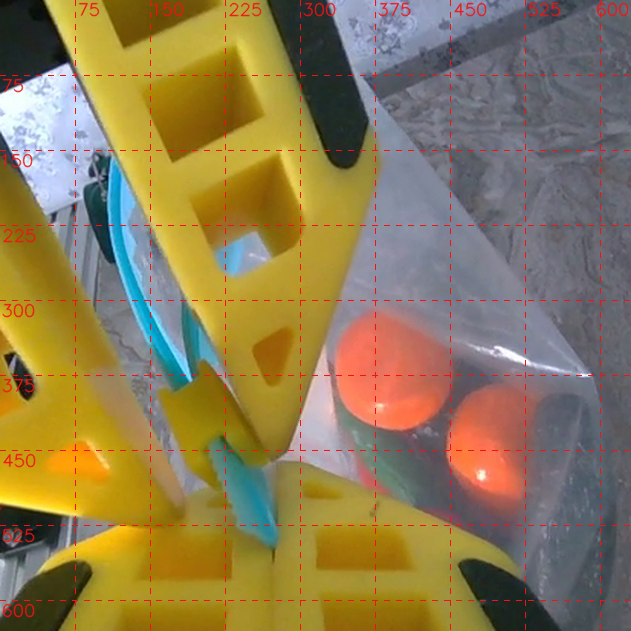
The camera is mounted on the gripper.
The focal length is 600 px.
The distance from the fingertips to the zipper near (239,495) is 26 mm.
